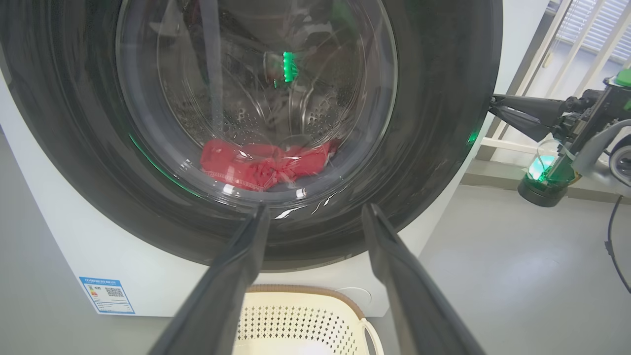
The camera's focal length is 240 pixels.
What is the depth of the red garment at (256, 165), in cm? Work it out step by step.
Real size ~ 18.0 cm
Edges: (201, 164), (324, 167)
Apparent size = sqrt((324 - 201)**2 + (167 - 164)**2) = 123 px
Depth = focal length * real size / apparent size = 240 * 18.0 / 123 = 35.1 cm
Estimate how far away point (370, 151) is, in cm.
32.6
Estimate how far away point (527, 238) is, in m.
0.98
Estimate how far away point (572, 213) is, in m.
1.24
